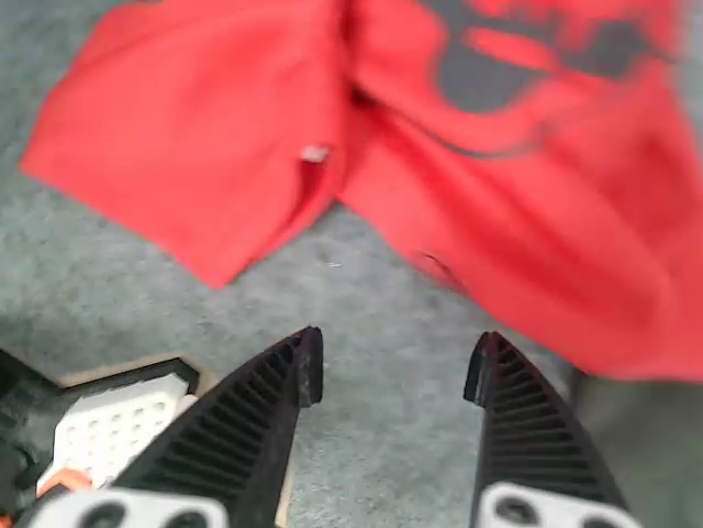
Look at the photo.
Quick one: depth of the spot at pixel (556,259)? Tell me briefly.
22.0 cm, roughly.
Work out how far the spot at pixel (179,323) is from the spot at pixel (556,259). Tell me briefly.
Around 17.1 cm.
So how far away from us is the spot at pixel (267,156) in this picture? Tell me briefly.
Roughly 19.9 cm.
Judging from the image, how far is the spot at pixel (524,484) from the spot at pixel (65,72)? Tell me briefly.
Around 20.5 cm.
